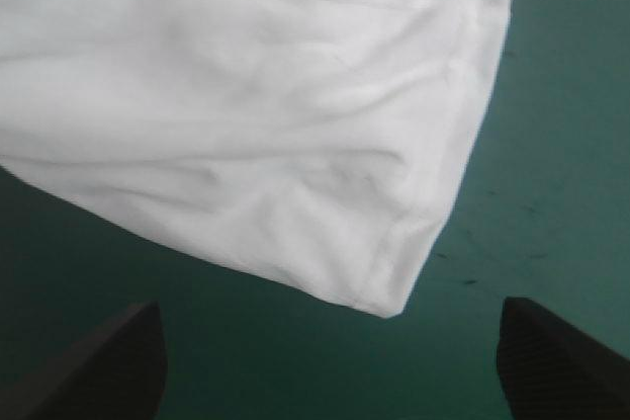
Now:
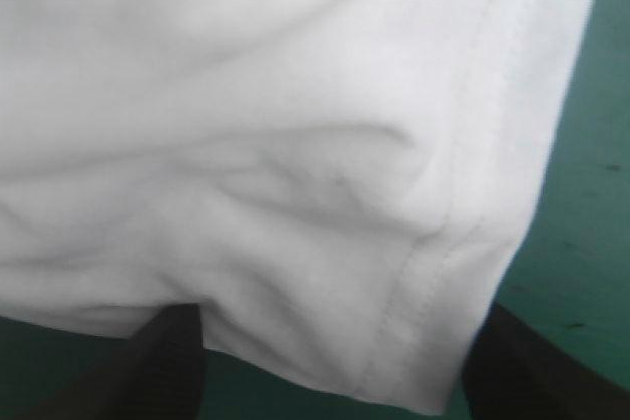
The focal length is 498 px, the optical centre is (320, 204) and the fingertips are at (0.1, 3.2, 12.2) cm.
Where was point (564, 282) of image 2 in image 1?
[465, 254]
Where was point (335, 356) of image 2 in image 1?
[346, 279]
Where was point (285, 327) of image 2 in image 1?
[321, 263]
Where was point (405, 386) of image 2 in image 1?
[383, 296]
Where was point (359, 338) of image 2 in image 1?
[361, 270]
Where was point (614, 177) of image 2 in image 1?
[491, 198]
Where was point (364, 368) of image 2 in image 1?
[362, 286]
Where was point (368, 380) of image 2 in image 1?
[363, 292]
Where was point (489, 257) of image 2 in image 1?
[430, 228]
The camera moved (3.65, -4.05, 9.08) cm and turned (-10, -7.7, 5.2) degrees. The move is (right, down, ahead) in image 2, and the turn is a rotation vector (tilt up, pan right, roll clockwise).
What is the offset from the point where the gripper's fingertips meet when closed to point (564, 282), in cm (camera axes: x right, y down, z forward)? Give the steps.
Match in image 1: (465, 254)
Lens distortion: small
Corrected for the turn = (465, 254) rotated by (10, 7.7, -5.2) degrees = (541, 150)
Disparity in y = 150 - 282 = -132 px
Pixels from centre = 150 - 204 = -54 px
Depth = (focal length * move down - pixels from centre * move ahead) / disparity = (498 * (-4.05) - (-54) * 9.08) / (-132) = (-2016.9 - (-490.32)) / (-132) = -1526.58 / (-132) = 11.6 cm
Right of the camera = (x - centre x) * depth / focal length = (564 - 320) * 11.6 / 498 = 5.7 cm
Down from the camera = (y - centre y) * depth / focal length = (282 - 204) * 11.6 / 498 = 1.8 cm
Offset = (right, down, depth) - fingertips = (5.7, 1.8, 11.6) - (0.1, 3.2, 12.2) = (5.6, -1.4, -0.6) cm
Is that point where the fingertips would close? no
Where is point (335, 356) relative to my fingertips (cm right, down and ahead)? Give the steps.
Match in image 1: (346, 279)
Lens distortion: small
Corrected for the turn = (346, 279) rotated by (10, 7.7, -5.2) degrees = (416, 186)
Disparity in y = 186 - 356 = -170 px
Pixels from centre = 186 - 204 = -18 px
Depth = (focal length * move down - pixels from centre * move ahead) / disparity = (498 * (-4.05) - (-18) * 9.08) / (-170) = (-2016.9 - (-163.44)) / (-170) = -1853.46 / (-170) = 10.9 cm
Right of the camera = (x - centre x) * depth / focal length = (335 - 320) * 10.9 / 498 = 0.3 cm
Down from the camera = (y - centre y) * depth / focal length = (356 - 204) * 10.9 / 498 = 3.3 cm
Offset = (right, down, depth) - fingertips = (0.3, 3.3, 10.9) - (0.1, 3.2, 12.2) = (0.2, 0.1, -1.3) cm
Is that point where the fingertips would close? yes
